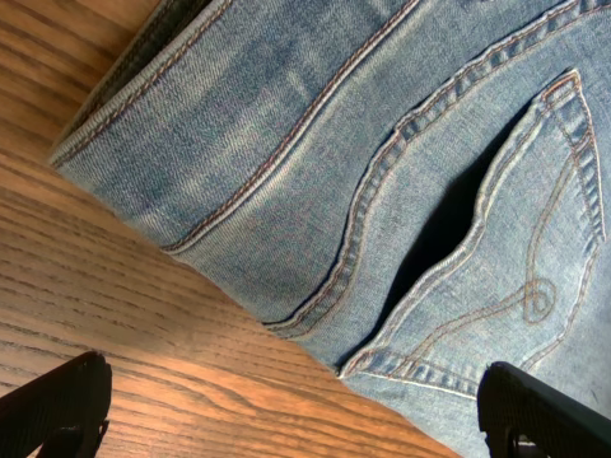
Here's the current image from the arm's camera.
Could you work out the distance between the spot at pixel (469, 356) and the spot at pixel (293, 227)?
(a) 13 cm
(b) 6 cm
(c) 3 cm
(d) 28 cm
a
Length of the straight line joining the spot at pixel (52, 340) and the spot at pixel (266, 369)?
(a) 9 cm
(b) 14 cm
a
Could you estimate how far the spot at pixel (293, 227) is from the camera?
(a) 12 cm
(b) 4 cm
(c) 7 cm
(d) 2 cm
a
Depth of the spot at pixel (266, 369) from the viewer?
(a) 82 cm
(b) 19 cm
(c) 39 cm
b
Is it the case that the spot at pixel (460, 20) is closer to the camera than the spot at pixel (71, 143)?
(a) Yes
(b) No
b
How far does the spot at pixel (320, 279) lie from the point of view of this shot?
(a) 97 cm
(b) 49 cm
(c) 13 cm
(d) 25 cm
c
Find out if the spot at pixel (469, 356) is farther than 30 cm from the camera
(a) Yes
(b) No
b
